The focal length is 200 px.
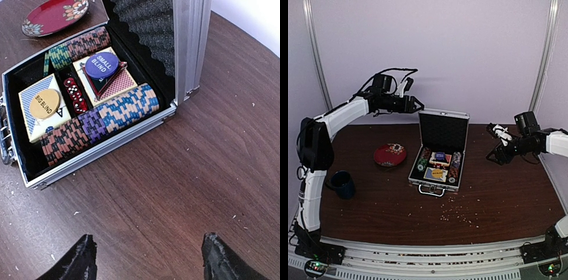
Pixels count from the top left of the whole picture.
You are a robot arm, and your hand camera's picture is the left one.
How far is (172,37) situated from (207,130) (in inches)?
5.35

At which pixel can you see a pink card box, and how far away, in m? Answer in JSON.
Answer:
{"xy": [117, 81], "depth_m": 0.256}

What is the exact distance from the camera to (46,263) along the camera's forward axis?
19.8cm

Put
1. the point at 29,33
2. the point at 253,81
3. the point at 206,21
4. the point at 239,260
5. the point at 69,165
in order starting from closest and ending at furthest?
1. the point at 239,260
2. the point at 206,21
3. the point at 69,165
4. the point at 253,81
5. the point at 29,33

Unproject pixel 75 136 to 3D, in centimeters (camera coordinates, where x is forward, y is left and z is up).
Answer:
(21.3, 7.2, 0.4)

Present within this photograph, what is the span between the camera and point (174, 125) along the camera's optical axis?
0.260 meters

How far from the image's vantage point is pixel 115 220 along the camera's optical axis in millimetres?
219

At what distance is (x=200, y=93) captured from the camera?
277mm

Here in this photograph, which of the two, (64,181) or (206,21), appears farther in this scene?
(64,181)

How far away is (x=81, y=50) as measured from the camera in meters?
0.270

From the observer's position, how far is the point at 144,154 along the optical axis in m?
0.247

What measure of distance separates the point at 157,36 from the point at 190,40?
72mm

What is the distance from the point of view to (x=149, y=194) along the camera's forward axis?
22.9 centimetres

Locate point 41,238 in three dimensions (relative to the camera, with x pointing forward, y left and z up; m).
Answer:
(0.209, 0.127, -0.126)

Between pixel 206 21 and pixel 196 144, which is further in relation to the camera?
pixel 196 144

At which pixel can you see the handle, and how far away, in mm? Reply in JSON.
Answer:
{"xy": [3, 131], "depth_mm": 257}

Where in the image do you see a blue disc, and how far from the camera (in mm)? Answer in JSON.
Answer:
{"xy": [101, 65], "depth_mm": 251}

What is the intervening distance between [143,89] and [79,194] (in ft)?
0.488

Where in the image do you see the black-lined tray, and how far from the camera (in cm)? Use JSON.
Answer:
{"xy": [103, 149], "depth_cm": 22.1}

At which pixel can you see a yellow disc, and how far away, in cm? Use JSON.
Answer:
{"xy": [45, 104], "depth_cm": 24.2}

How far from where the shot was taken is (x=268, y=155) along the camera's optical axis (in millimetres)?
241

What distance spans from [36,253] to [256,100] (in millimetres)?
389
